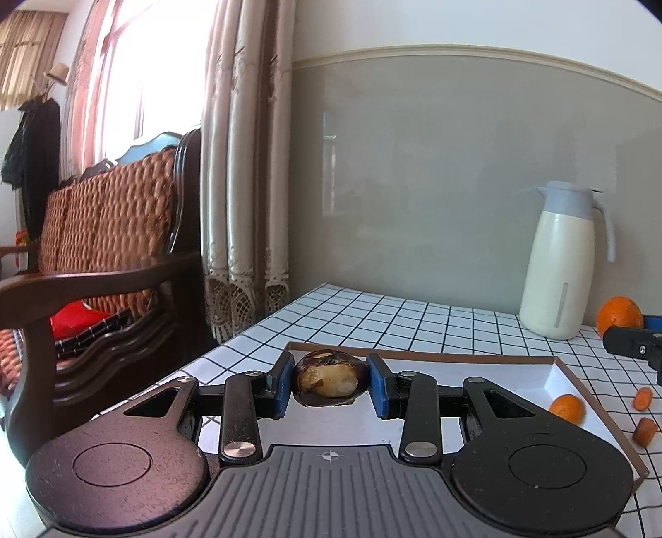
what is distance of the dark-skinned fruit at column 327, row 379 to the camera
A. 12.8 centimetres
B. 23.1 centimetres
A.
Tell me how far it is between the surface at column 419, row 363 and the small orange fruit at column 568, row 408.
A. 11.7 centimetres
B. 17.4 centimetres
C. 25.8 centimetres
B.
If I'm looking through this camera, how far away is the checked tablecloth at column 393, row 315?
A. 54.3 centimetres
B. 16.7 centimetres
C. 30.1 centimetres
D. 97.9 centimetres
A.
